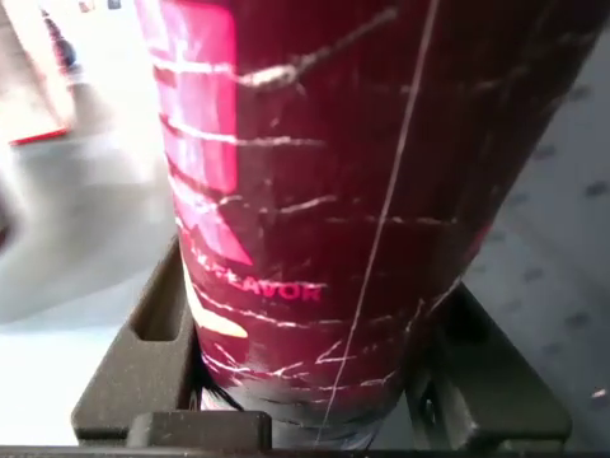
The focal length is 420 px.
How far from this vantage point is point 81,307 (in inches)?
9.51

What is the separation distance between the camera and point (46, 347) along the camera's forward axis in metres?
0.22

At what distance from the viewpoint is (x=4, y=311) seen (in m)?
0.23

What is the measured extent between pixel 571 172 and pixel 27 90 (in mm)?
358

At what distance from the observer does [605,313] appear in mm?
174

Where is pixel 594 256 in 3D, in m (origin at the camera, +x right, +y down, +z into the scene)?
(0.113, 0.011, 0.174)

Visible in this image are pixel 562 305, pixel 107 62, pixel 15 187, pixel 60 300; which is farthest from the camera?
pixel 107 62

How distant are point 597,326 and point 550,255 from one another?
0.03 metres

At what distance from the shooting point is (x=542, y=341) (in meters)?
0.21

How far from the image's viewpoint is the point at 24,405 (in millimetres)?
198

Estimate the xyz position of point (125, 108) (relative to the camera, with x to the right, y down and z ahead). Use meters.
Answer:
(-0.170, -0.114, 0.378)

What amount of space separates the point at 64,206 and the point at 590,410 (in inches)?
13.29

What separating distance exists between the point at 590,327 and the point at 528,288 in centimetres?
3.1

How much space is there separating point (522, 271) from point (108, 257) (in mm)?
245

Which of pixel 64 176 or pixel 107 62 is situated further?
pixel 107 62

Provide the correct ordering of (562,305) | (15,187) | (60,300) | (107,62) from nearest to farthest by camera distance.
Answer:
(562,305) → (60,300) → (15,187) → (107,62)

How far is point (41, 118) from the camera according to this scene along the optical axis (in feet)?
1.06

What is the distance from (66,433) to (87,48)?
0.43 meters

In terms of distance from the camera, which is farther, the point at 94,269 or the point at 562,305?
the point at 94,269

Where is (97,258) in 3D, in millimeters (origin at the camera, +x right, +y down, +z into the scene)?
(-141, 20, 269)

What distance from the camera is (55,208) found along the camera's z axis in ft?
0.98

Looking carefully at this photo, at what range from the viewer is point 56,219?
29.0 cm
